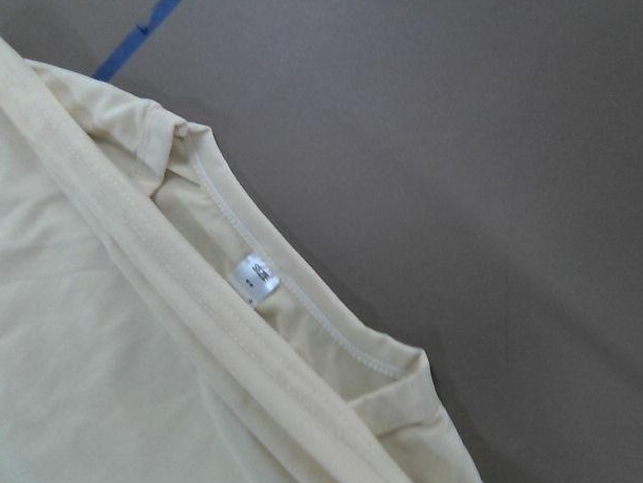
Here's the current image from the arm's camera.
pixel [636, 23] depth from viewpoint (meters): 0.200
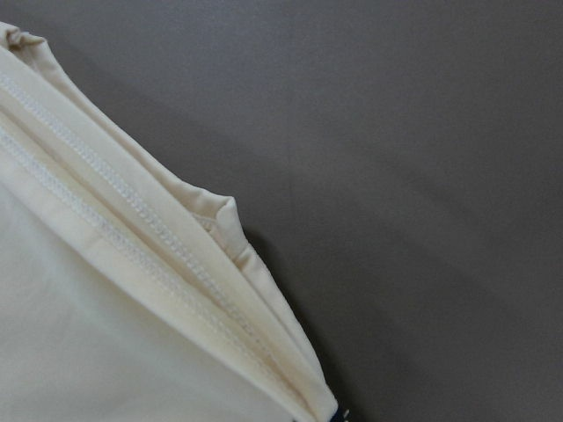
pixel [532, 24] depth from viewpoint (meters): 0.173
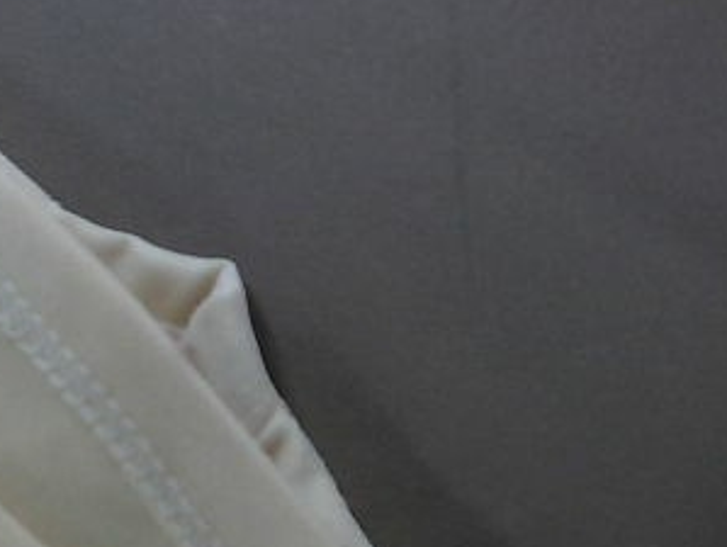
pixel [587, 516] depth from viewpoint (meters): 0.158
